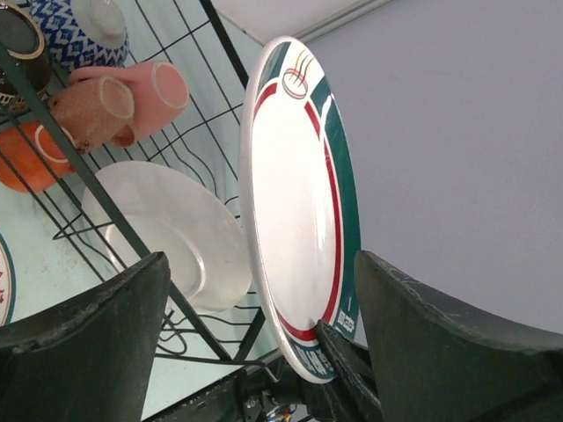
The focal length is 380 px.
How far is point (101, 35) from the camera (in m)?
0.425
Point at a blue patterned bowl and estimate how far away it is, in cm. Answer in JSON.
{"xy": [81, 24], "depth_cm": 41.0}
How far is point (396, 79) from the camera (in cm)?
87.2
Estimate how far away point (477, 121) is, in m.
0.785
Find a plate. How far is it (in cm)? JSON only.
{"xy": [298, 197], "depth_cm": 24.1}
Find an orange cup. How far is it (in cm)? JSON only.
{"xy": [8, 141], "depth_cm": 33.0}
